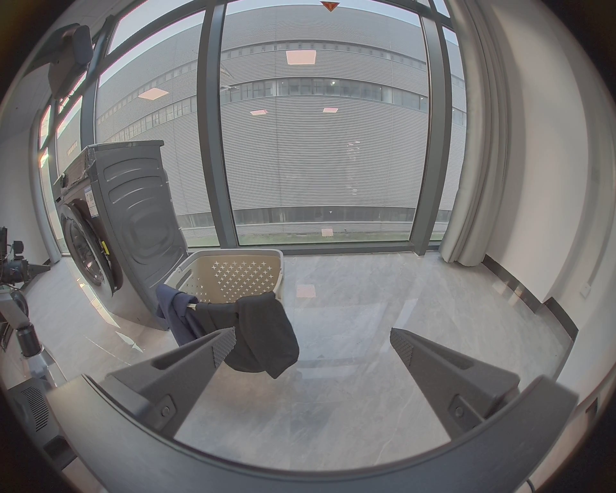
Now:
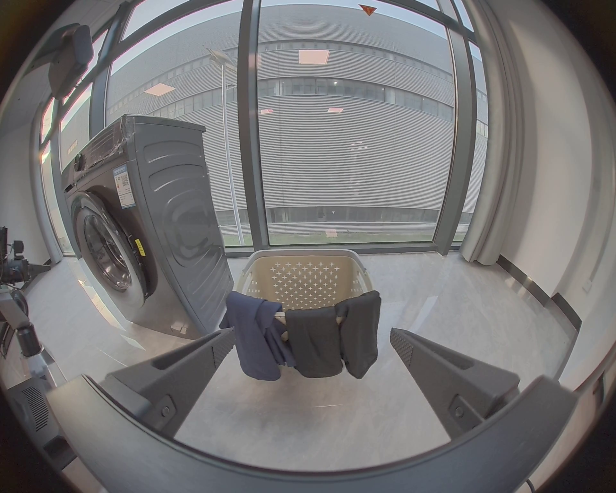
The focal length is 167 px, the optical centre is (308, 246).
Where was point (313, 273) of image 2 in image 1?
[249, 272]
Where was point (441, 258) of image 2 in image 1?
[416, 258]
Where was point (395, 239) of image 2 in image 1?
[366, 239]
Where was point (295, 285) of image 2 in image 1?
[236, 283]
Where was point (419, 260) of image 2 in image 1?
[390, 261]
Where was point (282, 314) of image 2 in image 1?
[193, 305]
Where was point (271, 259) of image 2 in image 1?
[210, 258]
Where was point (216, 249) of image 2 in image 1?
[176, 249]
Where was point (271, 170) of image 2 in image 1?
[235, 174]
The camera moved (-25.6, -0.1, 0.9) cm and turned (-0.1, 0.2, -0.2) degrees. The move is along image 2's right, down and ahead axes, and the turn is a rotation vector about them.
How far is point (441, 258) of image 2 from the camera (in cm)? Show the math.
Match in image 1: (416, 258)
Lens distortion: too large to triangulate
Estimated depth ≈ 115.3 cm
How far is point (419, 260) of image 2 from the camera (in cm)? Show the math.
Match in image 1: (390, 261)
Lens distortion: too large to triangulate
Estimated depth ≈ 114.1 cm
